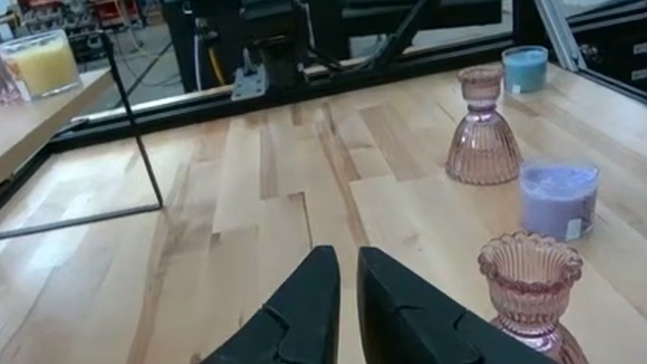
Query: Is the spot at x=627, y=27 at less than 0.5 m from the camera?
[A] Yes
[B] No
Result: [B]
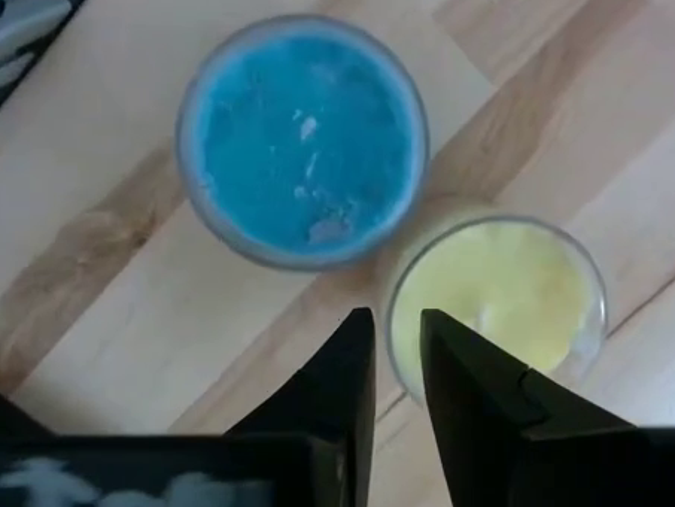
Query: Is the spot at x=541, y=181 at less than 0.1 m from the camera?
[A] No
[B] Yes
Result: [A]
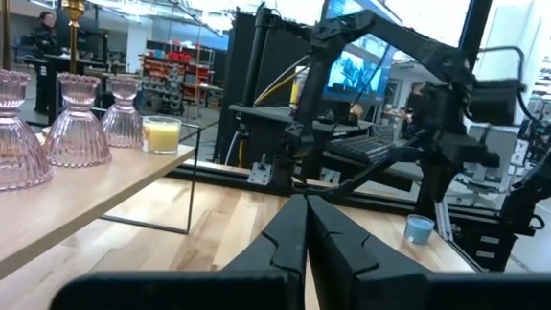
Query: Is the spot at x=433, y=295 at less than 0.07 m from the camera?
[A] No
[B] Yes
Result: [B]
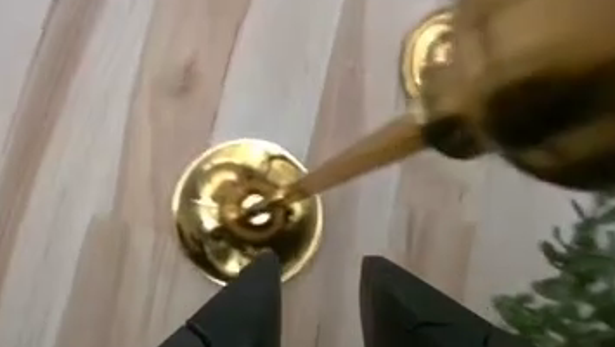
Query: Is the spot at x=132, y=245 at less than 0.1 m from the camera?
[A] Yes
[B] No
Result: [B]
